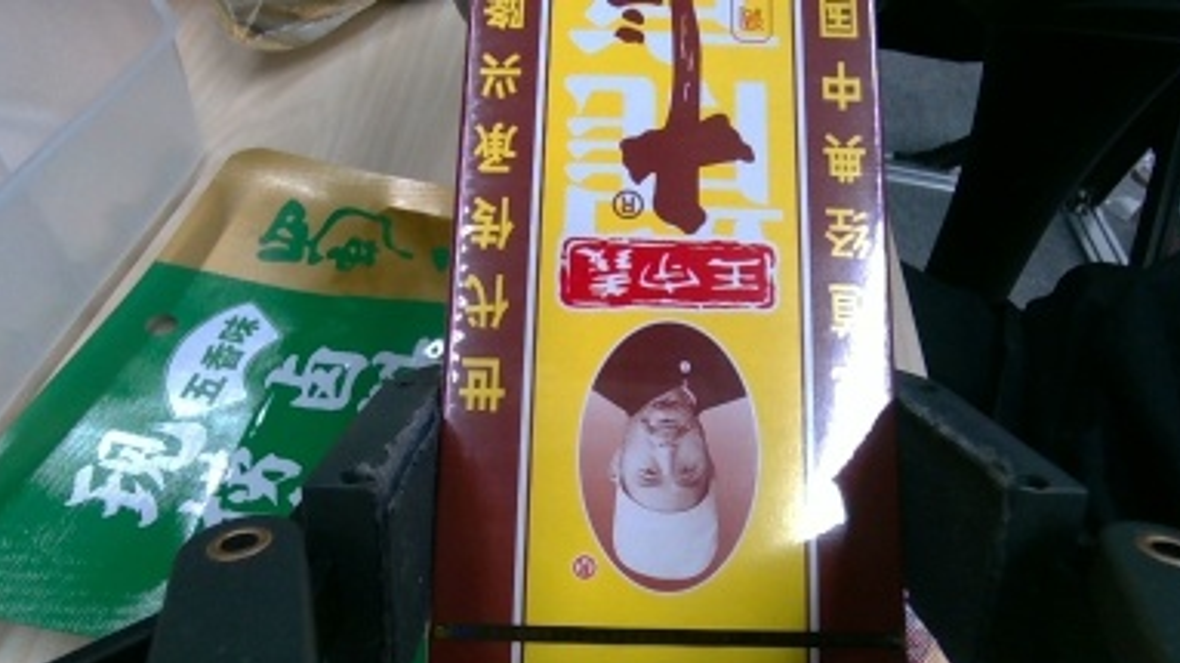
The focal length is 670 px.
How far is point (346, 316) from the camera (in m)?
0.19
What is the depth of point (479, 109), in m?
0.09
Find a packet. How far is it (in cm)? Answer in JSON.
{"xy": [174, 436], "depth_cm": 16.5}
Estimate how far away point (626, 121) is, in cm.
9.0
